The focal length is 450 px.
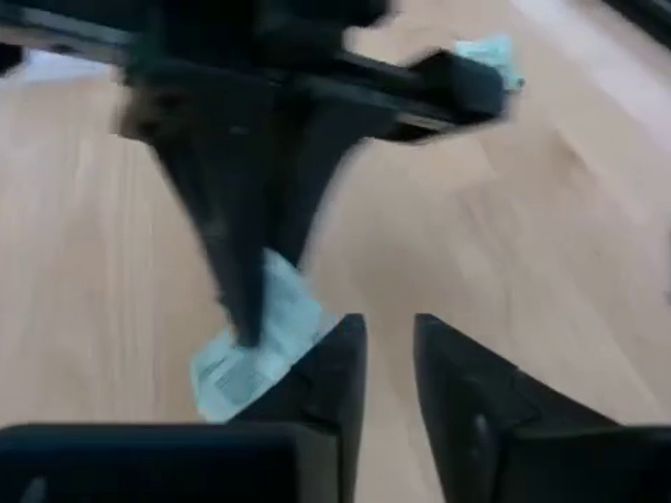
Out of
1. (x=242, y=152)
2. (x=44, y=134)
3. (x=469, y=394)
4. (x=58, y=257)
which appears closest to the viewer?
(x=469, y=394)

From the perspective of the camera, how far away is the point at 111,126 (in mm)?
304

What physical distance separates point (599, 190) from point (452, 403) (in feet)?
0.67

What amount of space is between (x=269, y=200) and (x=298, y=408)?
0.296 ft

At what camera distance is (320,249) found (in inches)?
8.94

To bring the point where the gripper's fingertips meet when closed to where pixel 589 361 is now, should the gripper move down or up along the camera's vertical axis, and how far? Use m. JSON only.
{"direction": "down", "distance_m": 0.025}

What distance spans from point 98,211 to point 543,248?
0.24 metres

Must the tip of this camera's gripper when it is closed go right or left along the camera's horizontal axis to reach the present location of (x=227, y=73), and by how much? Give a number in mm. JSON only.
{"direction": "left", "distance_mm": 40}

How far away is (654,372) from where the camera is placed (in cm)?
17.6

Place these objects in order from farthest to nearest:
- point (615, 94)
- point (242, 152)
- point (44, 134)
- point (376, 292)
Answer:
point (44, 134) → point (615, 94) → point (376, 292) → point (242, 152)

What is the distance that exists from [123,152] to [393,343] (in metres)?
0.21

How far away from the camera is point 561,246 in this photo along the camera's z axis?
0.22 meters

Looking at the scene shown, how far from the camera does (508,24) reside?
0.34m

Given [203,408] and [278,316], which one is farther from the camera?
[203,408]

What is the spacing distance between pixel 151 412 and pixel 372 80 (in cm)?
15.3

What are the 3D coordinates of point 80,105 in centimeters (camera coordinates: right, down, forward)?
(-18.0, -10.3, 32.2)

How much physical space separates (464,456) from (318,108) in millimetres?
98

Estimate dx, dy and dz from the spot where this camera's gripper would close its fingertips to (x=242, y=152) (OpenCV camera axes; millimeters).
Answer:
(-38, -47, 17)

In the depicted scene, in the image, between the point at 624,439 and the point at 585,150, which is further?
the point at 585,150

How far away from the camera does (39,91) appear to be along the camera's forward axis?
33.8 cm

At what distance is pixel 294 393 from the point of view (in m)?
0.07

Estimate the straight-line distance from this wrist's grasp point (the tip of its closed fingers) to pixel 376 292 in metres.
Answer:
0.10

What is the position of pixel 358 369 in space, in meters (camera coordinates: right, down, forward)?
(0.004, 0.020, 0.078)

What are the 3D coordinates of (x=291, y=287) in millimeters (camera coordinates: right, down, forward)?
(-14, 12, 147)

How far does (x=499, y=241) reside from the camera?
22.1cm

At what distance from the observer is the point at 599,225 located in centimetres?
22.1

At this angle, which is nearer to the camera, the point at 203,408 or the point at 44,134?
the point at 203,408
